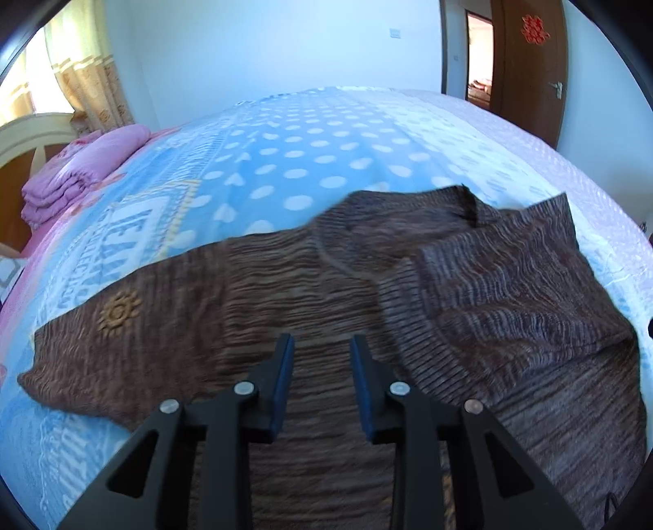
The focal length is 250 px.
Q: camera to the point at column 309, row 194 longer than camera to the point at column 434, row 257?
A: Yes
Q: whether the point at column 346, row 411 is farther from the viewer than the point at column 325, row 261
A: No
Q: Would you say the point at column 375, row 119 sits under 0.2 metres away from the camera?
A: No
